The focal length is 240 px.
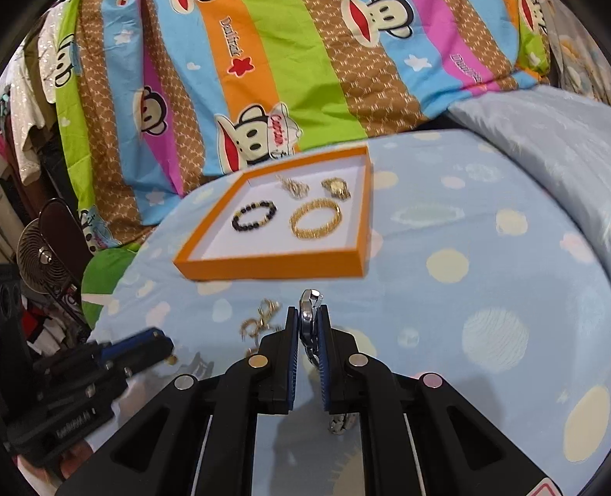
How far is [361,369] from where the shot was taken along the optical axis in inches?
2.85

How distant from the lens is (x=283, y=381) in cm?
6.9

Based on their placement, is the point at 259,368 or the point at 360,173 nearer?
the point at 259,368

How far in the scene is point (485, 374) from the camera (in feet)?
0.317

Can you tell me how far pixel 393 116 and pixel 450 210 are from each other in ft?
1.046

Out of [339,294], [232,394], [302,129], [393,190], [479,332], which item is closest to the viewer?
[232,394]

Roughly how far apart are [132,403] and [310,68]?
0.674m

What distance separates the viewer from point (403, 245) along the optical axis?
0.194m

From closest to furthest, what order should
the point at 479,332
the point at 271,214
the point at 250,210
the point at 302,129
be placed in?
the point at 479,332
the point at 271,214
the point at 250,210
the point at 302,129

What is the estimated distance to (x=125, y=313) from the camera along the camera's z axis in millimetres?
270

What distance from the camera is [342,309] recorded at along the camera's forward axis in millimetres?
170

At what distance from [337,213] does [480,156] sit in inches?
8.99

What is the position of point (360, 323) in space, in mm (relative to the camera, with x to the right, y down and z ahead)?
(38, 52, 156)

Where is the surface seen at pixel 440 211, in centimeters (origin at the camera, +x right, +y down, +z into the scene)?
(13.0, -3.6, 20.6)

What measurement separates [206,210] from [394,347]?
1.237 ft

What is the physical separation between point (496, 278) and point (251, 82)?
61.8 cm

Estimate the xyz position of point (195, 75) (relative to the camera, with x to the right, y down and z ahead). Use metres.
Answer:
(-0.290, -0.455, 0.463)

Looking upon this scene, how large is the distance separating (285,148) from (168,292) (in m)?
0.397

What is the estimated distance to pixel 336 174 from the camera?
324mm

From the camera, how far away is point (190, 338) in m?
0.198

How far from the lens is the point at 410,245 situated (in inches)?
7.50

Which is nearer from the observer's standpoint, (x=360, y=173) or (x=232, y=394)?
(x=232, y=394)
